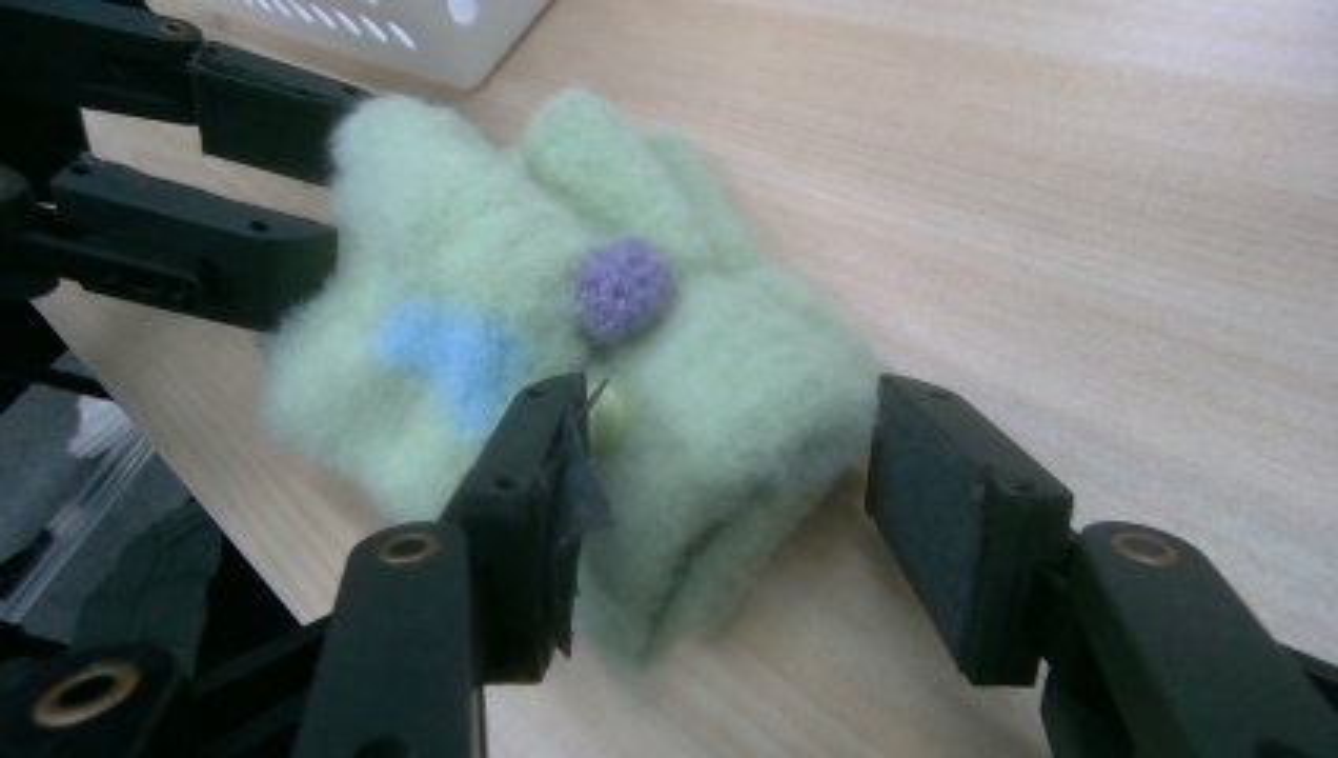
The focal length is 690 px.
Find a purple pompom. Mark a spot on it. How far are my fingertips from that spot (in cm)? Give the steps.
Where the fingertips would meet: at (721, 431), depth ≈ 11.2 cm
Purple pompom: at (620, 285), depth ≈ 9.5 cm
Ahead = object depth − fingertip depth = 9.5 − 11.2 = -1.7 cm
Right of the fingertips ≈ -1.5 cm
Down from the fingertips ≈ -2.1 cm
Total distance = √(ahead² + right² + down²) = √((-1.7)² + (-1.5)² + (-2.1)²) = 3.1 cm
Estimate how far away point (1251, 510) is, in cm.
9.8
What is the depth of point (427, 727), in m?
0.046
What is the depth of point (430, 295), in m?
0.103
